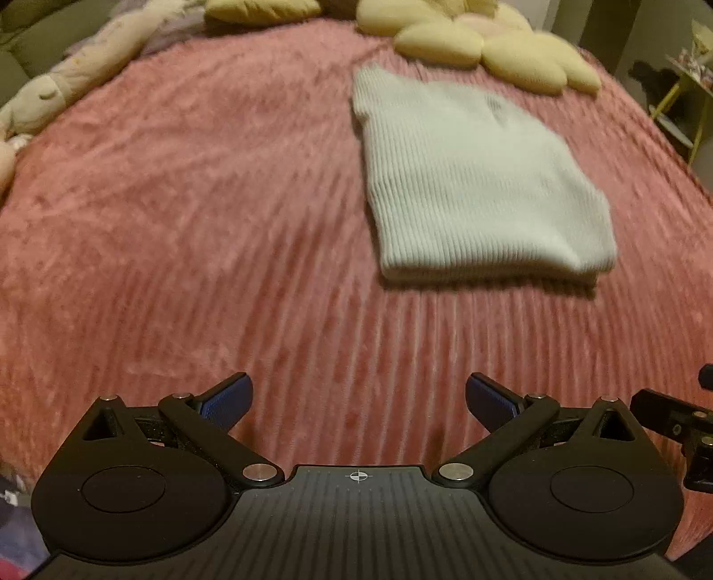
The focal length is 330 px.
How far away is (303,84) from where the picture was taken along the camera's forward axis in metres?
0.410

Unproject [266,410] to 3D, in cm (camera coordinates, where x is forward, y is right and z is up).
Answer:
(18.6, -5.4, -6.9)

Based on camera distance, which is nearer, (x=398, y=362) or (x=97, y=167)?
(x=398, y=362)

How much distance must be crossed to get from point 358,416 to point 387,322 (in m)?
0.064

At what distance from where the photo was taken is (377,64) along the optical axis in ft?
1.490

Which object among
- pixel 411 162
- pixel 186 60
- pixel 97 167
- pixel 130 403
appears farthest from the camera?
pixel 186 60

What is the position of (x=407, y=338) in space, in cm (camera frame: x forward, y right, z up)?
(21.1, 3.2, -2.8)

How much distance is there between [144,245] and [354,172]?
20.0 cm

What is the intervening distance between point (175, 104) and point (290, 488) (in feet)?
1.752

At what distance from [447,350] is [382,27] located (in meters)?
0.659

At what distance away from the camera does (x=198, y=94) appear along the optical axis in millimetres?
400

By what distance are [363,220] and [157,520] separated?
243mm

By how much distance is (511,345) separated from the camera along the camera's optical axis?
0.209 m

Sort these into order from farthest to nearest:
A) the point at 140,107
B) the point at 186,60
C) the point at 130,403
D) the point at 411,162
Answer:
the point at 186,60, the point at 140,107, the point at 411,162, the point at 130,403

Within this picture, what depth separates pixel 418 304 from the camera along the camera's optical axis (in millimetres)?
224

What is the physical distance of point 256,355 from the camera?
0.203 meters

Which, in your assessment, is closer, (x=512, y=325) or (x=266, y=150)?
(x=512, y=325)

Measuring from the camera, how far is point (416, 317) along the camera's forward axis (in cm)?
21.9

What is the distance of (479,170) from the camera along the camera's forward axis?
0.242 m

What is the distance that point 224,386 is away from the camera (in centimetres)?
11.7

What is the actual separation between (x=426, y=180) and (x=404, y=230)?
1.91 inches

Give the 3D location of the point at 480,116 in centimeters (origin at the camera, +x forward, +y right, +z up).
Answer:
(31.9, 13.8, 20.1)

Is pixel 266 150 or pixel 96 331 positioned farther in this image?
pixel 266 150
